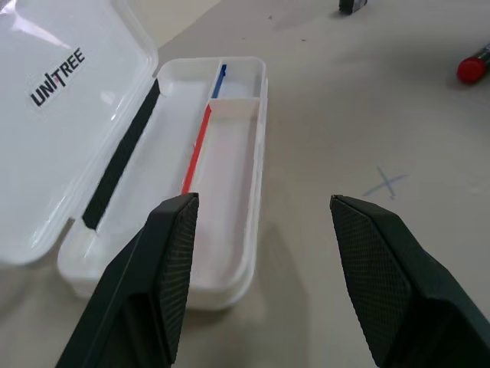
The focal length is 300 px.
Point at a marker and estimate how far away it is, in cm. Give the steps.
Pixel: (472, 69)
Opposite edges: (471, 57), (483, 75)
Span in the image = √((483 - 471)² + (75 - 57)²) = 22 px
Actual span ≈ 1.7 cm
Distance = focal length · actual span / span in the image = 300 · 1.7 / 22 = 23.2 cm
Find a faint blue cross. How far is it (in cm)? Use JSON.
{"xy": [387, 183], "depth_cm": 17.5}
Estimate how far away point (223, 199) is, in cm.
17.7
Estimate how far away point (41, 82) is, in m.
0.15
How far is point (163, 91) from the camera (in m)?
0.26
